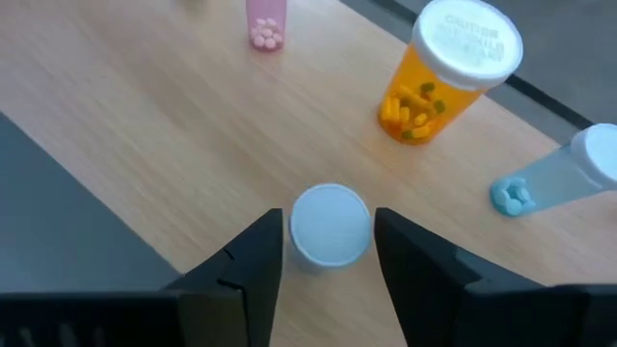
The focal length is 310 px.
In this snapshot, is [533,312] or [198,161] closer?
[533,312]

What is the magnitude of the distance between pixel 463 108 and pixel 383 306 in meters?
0.101

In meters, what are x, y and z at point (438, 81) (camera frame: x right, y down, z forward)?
(0.054, -0.038, 0.128)

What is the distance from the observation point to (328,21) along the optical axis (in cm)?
21.1

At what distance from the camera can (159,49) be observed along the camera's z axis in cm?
18.9

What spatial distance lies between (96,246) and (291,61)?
151 millimetres

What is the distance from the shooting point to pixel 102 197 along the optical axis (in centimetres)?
15.4

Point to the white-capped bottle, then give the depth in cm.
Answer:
[329, 225], 9.5 cm

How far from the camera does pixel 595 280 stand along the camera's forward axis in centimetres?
16.4

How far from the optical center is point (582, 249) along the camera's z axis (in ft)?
0.557

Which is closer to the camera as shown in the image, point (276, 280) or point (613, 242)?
point (276, 280)

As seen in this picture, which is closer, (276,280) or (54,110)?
(276,280)

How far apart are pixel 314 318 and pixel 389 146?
10.0cm

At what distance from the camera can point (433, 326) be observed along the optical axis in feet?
0.235

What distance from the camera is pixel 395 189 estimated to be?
0.562 feet

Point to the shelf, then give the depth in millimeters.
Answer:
(145, 125), 170 millimeters

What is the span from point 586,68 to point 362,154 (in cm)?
163.9

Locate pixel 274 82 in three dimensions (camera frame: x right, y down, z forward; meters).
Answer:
(-0.019, -0.055, 0.189)

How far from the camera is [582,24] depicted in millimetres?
1358
